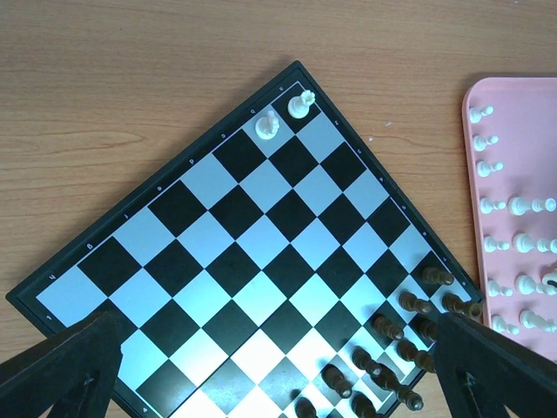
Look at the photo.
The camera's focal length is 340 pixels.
To line the gripper up with the pink tray located at (523, 121), it should move 26.1 centimeters to the right and 0.7 centimeters up.
Along the tool axis, the chessboard located at (267, 259) sits beyond the tool tip by 15.8 centimeters.
Counting only the direction the gripper points, the pink tray located at (523, 121) is ahead of the jaw tips by 29.4 centimeters.
To line the gripper up with the chessboard located at (267, 259), it needs to move 0.8 centimeters to the left.
